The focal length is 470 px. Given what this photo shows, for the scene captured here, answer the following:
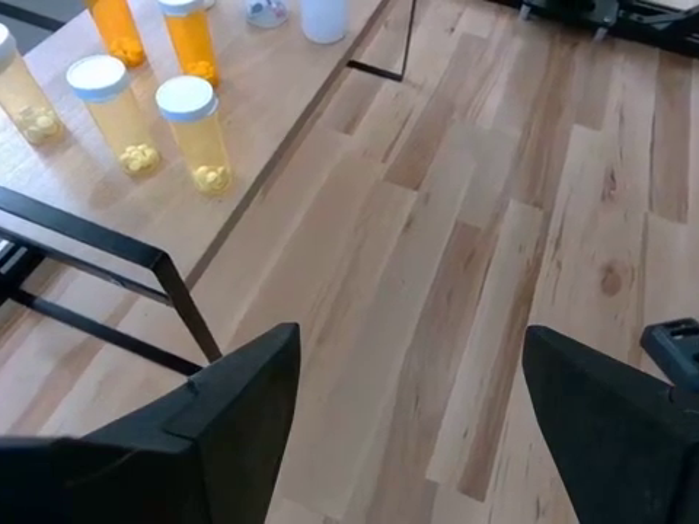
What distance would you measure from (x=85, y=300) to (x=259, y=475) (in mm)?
377

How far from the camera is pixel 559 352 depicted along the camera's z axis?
8.8 cm

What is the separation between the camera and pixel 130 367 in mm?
367

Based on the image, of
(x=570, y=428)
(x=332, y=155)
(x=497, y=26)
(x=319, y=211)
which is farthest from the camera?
(x=497, y=26)

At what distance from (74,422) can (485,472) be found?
295 mm

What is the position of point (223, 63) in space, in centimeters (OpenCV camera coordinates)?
(-8.7, -13.8, 33.2)

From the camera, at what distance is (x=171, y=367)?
1.207 ft

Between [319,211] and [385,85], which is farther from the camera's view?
[385,85]

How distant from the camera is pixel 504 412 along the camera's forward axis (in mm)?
353

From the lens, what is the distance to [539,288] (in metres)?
0.411

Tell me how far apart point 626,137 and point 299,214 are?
15.07 inches

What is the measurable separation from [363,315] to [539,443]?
0.548 ft

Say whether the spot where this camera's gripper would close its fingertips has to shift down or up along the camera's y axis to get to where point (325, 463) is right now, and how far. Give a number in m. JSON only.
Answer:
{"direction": "down", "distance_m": 0.122}

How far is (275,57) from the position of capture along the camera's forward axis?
0.338m

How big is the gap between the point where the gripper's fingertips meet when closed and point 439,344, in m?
0.283

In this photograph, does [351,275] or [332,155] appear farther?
[332,155]

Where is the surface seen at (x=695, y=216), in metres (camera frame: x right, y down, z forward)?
(0.354, -0.047, 0.459)

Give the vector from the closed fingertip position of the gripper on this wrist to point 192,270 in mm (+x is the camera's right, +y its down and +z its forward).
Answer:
(-97, -16, 139)

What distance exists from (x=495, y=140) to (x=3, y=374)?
49.3cm

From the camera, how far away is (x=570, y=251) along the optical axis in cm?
43.3

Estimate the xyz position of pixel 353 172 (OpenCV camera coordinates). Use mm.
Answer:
(4, -90, 479)

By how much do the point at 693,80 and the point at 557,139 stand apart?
24.1cm

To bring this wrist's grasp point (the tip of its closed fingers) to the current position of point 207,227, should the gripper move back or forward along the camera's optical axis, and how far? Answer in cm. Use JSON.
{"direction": "forward", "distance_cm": 15.1}

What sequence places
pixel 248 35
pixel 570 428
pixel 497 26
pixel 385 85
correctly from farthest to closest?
pixel 497 26, pixel 385 85, pixel 248 35, pixel 570 428

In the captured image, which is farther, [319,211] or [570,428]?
[319,211]

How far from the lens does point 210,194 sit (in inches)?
10.66

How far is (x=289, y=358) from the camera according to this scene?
9.4cm
